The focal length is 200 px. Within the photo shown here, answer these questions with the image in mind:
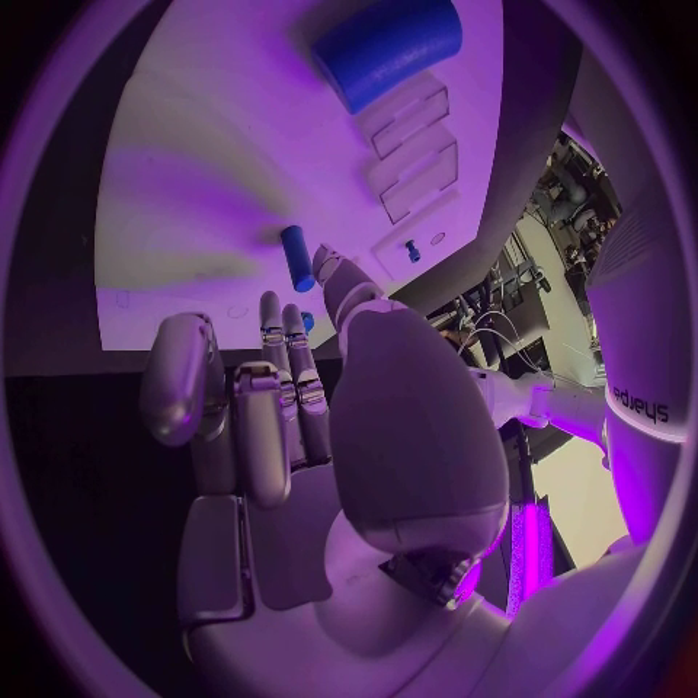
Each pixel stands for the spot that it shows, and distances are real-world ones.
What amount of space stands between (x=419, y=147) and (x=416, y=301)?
0.402 metres

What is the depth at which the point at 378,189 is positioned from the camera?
0.119 meters

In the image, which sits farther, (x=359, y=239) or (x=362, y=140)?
(x=359, y=239)

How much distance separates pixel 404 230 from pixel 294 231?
12.3cm

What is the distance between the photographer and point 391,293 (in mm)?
345

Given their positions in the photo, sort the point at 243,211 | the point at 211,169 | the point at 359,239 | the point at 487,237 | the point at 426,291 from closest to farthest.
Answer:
the point at 211,169, the point at 243,211, the point at 359,239, the point at 487,237, the point at 426,291

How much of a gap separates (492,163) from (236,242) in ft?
0.839

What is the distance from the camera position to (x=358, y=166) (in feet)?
0.373

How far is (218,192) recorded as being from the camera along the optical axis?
0.087m

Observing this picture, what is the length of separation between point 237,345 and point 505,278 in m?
1.682

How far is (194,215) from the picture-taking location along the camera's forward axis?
89mm

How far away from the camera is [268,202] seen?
0.111 metres

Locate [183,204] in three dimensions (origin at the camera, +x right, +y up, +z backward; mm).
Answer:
(-92, 67, -79)

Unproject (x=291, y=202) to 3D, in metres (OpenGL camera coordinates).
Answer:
(-0.036, 0.081, -0.119)

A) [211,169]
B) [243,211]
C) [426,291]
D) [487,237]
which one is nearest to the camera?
[211,169]

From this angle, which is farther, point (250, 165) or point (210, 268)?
point (210, 268)

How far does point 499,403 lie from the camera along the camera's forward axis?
1.053 feet

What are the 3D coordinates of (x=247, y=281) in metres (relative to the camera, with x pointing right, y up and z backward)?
(-0.088, 0.049, -0.164)

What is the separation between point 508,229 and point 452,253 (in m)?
0.167

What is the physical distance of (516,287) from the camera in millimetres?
1137

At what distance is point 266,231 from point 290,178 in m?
0.039

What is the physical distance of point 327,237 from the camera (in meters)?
0.165

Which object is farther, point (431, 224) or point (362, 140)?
point (431, 224)
